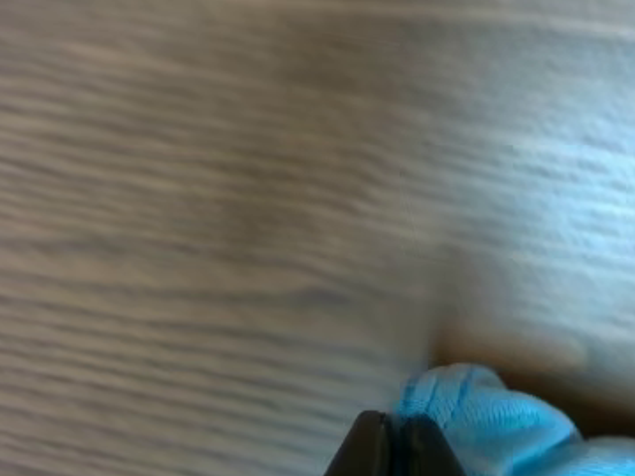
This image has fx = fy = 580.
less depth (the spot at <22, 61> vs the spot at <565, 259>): The spot at <565, 259>.
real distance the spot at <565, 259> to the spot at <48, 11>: 17.3 centimeters.
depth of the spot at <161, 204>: 18.7 centimeters.
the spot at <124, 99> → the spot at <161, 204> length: 3.3 centimeters.
